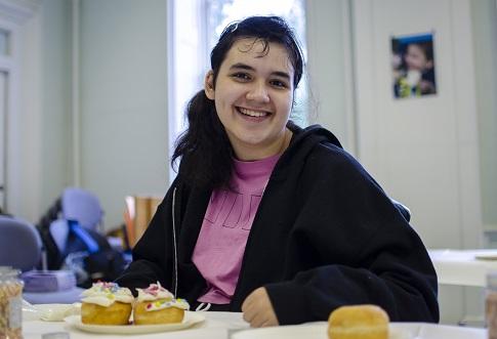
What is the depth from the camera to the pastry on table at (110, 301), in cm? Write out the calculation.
Edges: (81, 302), (133, 302)
Real size across the view ~ 8.8 cm
Size in pixels = 133 - 81 = 52 px
Focal length ~ 610 px
Depth = focal length * real size / size in pixels = 610 * 8.8 / 52 = 103.2 cm
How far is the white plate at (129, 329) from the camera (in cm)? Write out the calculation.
Edges: (69, 325), (204, 320)
Real size across the view ~ 21.2 cm
Size in pixels = sqrt((204 - 69)**2 + (325 - 320)**2) = 135 px
Depth = focal length * real size / size in pixels = 610 * 21.2 / 135 = 95.8 cm
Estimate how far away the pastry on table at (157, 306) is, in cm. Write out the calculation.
Edges: (133, 305), (189, 305)
Real size across the view ~ 9.4 cm
Size in pixels = 189 - 133 = 56 px
Depth = focal length * real size / size in pixels = 610 * 9.4 / 56 = 102.4 cm
